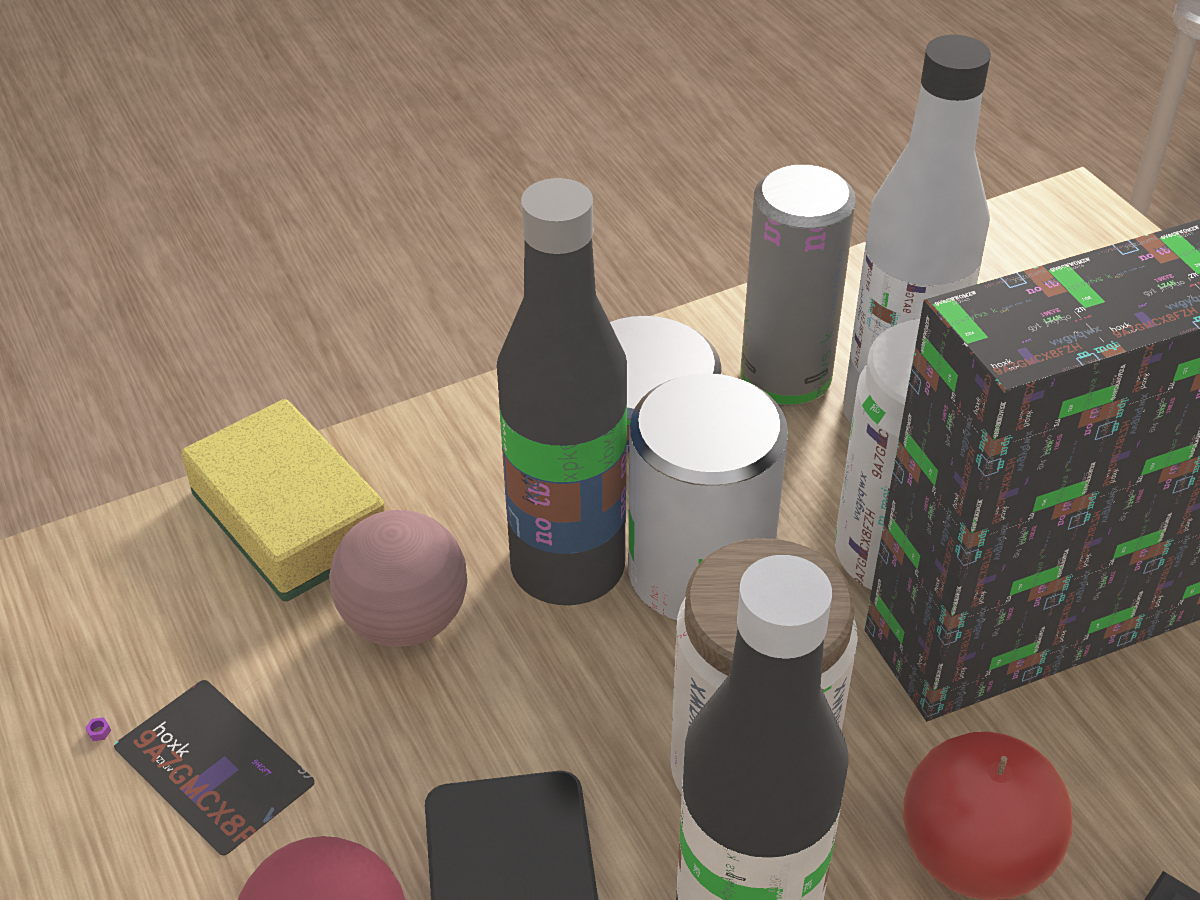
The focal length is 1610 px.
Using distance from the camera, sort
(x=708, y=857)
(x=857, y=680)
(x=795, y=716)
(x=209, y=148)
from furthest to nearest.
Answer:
(x=209, y=148) → (x=857, y=680) → (x=708, y=857) → (x=795, y=716)

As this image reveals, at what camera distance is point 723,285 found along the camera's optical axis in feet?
7.724

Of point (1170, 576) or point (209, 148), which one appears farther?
point (209, 148)

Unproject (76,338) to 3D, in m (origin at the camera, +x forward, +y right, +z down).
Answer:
(2.279, -0.741, -0.158)

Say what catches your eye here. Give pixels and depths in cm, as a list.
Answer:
- ball (398,578): 75.3 cm
- sponge (280,495): 82.5 cm

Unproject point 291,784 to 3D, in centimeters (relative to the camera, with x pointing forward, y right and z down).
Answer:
(74.2, -14.2, 15.4)

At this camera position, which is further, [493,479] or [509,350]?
[493,479]

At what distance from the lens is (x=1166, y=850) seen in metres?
0.716

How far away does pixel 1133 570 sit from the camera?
2.445 ft

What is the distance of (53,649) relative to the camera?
31.43 inches

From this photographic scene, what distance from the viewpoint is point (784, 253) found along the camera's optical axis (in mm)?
838

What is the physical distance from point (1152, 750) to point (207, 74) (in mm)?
2345

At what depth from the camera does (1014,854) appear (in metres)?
0.658

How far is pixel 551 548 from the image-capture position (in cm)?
78.6

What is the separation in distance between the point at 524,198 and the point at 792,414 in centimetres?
29.1

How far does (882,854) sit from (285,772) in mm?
275

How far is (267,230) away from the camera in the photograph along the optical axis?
245.2 centimetres

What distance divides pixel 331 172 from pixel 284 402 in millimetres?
1752
